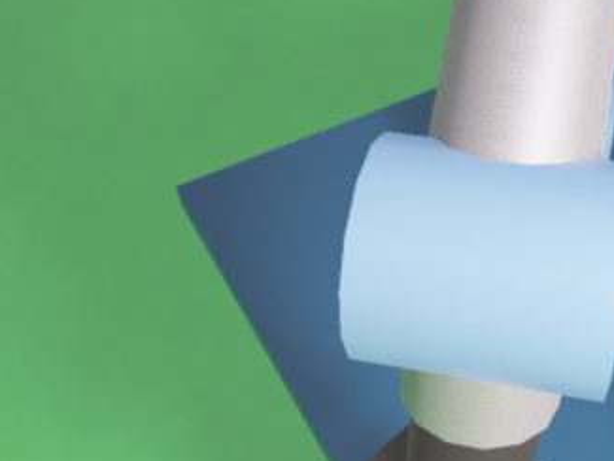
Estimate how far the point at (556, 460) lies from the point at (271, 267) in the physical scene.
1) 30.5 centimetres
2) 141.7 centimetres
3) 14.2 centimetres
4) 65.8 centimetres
1
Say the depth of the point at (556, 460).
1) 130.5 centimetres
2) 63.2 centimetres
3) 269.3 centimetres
2
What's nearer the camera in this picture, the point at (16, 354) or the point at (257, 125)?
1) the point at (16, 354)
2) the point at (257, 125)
1
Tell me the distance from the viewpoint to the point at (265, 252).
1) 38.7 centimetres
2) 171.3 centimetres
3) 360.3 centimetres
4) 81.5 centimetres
4
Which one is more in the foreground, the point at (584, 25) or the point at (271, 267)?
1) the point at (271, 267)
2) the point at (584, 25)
2
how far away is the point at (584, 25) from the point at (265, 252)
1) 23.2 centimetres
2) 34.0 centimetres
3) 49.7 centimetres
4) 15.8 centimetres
3
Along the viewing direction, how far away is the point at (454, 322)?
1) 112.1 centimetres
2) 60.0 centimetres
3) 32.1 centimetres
3
